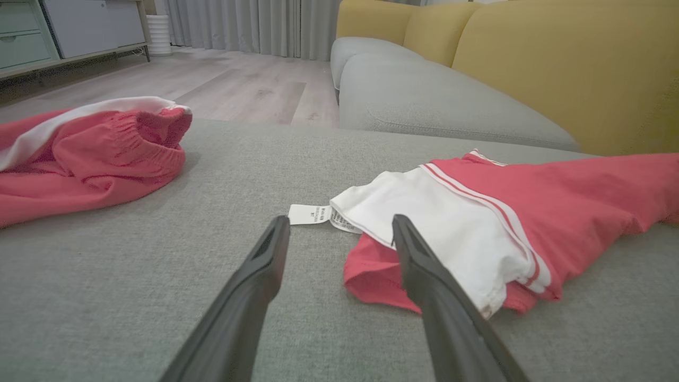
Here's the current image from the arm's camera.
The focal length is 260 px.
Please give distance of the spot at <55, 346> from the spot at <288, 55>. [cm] 366.8cm.
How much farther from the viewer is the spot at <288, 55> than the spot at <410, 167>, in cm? 292.6cm.
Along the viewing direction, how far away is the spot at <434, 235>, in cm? 17.1cm.
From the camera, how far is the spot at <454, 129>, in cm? 57.5cm.
